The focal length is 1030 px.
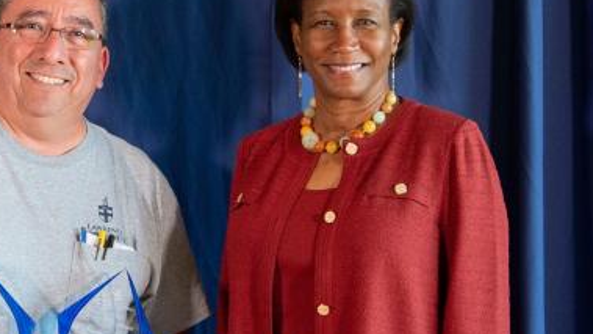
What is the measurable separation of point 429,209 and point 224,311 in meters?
0.41

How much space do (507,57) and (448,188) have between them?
0.67 m

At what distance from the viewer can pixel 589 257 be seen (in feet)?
7.04

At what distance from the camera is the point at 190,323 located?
1867 mm

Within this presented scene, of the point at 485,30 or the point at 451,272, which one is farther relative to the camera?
the point at 485,30

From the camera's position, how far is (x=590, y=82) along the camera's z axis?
83.9 inches

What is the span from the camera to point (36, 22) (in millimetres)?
1693

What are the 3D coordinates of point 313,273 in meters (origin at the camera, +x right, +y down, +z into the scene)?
(0.03, 0.16, 1.57)

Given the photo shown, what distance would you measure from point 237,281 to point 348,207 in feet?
0.74

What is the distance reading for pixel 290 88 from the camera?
6.99 ft

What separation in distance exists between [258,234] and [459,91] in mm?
668

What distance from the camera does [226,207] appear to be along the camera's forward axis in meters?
2.15

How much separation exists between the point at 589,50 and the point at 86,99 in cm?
101

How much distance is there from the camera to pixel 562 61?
2.17m

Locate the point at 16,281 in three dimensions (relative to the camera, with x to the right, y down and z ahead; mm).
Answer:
(-446, 181, 1611)

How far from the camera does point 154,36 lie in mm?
2157

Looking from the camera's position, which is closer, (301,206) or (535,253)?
(301,206)

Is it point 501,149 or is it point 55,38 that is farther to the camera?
point 501,149

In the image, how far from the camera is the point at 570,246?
2.13 metres

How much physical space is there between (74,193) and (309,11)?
49cm

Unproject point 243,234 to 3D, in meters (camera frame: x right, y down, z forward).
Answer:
(-0.09, 0.11, 1.67)
